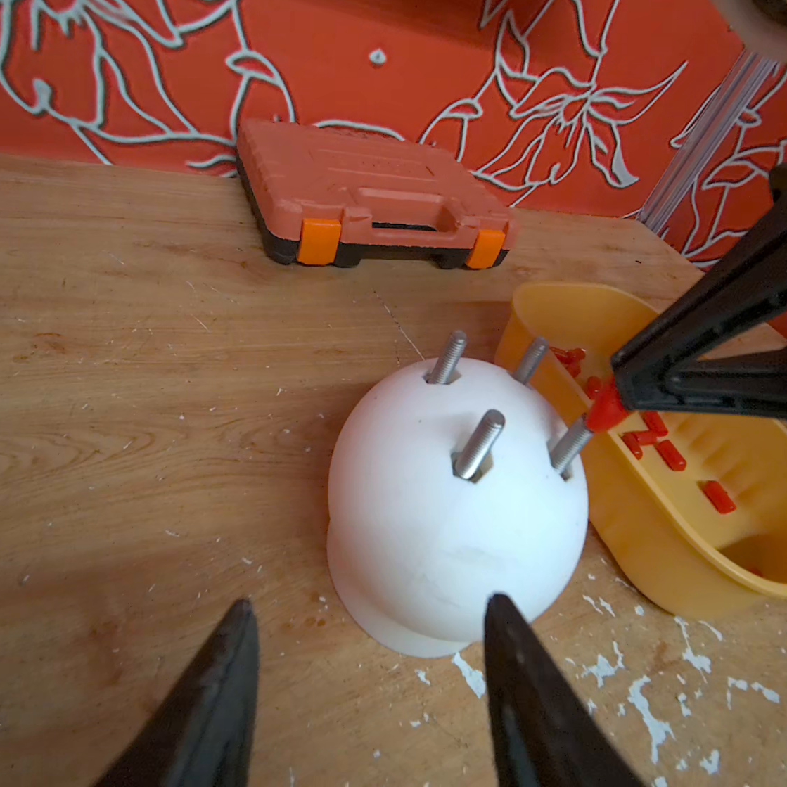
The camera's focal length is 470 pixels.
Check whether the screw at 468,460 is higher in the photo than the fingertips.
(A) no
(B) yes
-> (B)
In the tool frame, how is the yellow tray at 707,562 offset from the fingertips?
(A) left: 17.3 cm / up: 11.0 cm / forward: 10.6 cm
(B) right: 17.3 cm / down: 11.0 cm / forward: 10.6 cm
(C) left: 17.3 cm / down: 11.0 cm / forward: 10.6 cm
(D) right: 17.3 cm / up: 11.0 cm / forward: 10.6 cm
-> (B)
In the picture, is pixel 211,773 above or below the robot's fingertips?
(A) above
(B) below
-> (B)
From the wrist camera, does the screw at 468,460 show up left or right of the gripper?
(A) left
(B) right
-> (B)
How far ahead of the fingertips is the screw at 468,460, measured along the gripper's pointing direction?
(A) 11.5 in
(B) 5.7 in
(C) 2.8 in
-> (C)
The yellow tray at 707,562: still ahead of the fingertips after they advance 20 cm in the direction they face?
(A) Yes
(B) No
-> (B)
